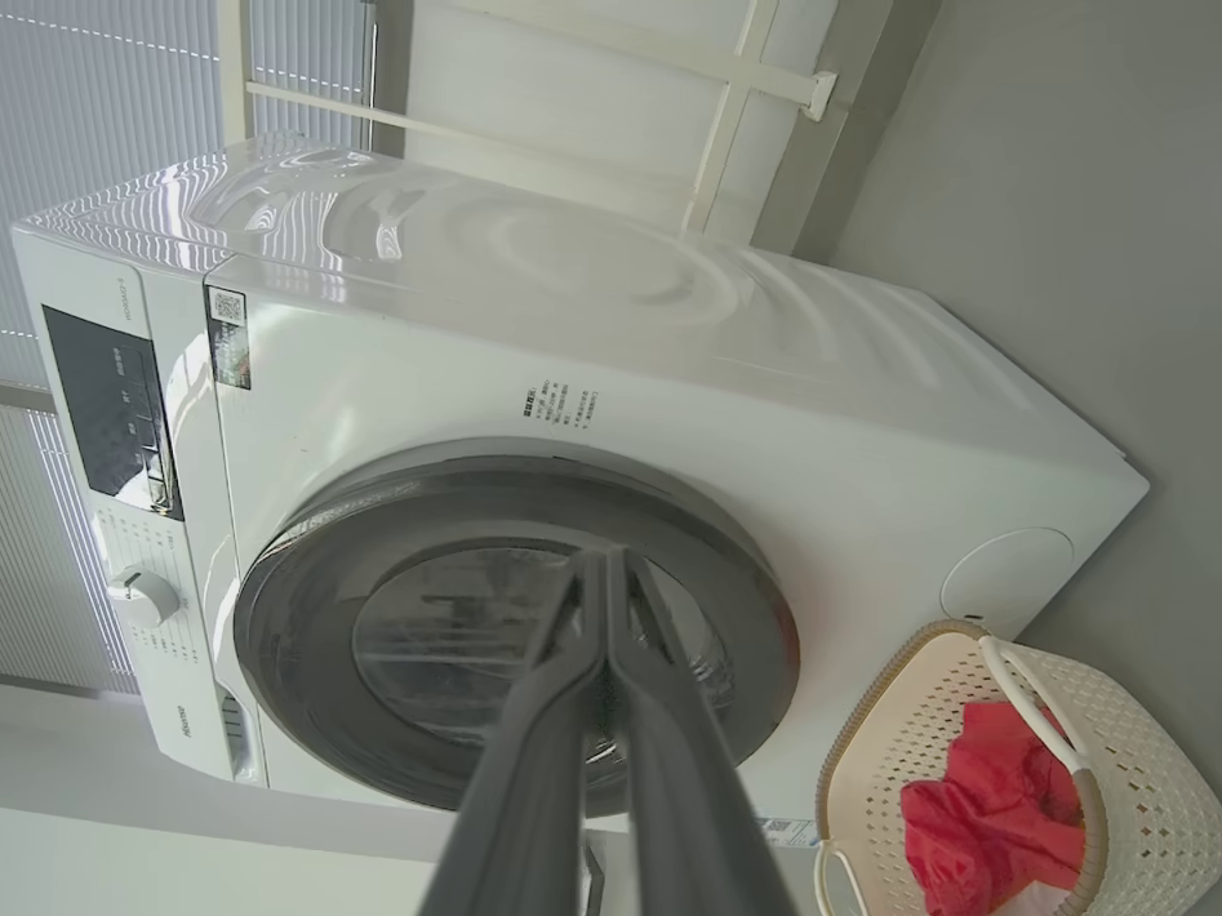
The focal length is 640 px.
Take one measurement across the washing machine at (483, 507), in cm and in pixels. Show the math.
True size ≈ 76.5 cm
Opposite edges: (61, 415), (1024, 625)
Size in pixels = √((1024 − 61)² + (625 − 415)²) = 986 px
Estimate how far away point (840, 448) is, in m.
0.436
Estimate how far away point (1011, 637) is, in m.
0.527
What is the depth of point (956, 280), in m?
0.774
